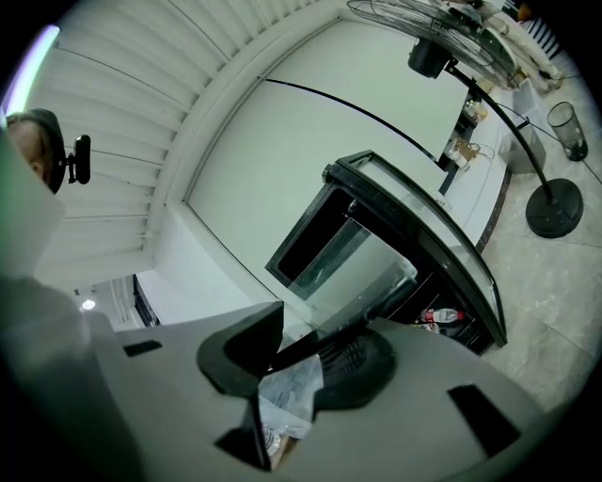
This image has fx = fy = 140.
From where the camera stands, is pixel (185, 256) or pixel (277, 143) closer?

pixel (277, 143)

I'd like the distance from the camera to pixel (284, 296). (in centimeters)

124.6 centimetres

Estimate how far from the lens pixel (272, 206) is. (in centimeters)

118.1 centimetres

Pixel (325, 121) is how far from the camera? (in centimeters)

97.7 centimetres

